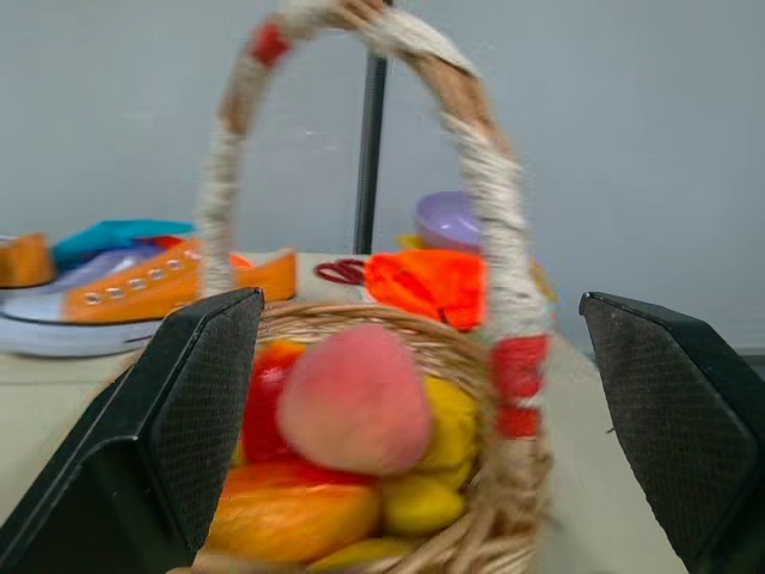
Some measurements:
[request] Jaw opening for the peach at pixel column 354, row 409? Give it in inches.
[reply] 2.7 inches.
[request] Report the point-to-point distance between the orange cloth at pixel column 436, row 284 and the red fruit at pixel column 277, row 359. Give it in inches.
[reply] 10.5 inches.
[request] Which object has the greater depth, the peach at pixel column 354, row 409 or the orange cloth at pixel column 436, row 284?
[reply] The orange cloth.
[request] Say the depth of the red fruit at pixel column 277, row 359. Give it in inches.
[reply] 10.2 inches.
